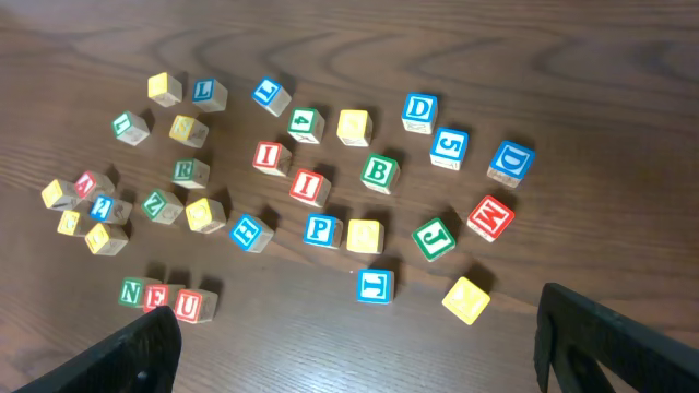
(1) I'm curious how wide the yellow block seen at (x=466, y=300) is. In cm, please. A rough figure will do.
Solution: Roughly 3 cm
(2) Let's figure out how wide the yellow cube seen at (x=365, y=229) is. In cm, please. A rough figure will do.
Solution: Roughly 3 cm
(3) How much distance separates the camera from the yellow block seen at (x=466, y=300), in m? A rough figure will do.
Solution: Roughly 0.31 m
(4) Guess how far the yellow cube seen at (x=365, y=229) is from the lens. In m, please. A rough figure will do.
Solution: Roughly 0.35 m
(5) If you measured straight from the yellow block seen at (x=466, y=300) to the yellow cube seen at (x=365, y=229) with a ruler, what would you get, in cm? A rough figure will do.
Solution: Roughly 11 cm
